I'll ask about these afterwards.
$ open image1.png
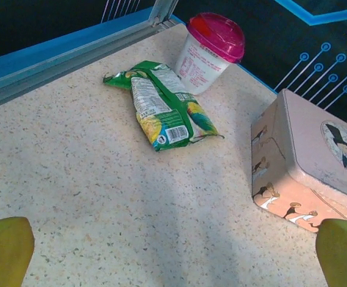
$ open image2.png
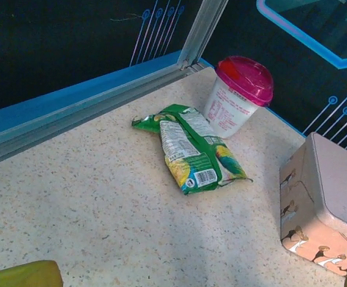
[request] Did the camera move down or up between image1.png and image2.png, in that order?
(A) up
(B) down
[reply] (A) up
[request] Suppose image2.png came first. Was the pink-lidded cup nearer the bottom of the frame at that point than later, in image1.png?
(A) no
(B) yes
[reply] (B) yes
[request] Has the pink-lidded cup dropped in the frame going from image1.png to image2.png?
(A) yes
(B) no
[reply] (A) yes
